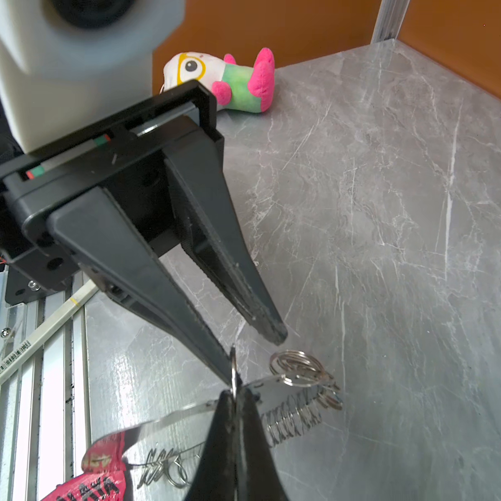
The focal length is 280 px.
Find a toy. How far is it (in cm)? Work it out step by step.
Position in the image: (241, 86)
Edge pixels: (164, 80), (274, 80)
Size in the image = 274 − 164 = 110 px
Actual size ≈ 17.7 cm
Distance = focal length × actual size / size in the image = 280 × 17.7 / 110 = 45.1 cm
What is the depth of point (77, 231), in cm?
8.8
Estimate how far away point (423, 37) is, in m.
0.61
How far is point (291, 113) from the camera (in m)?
0.49
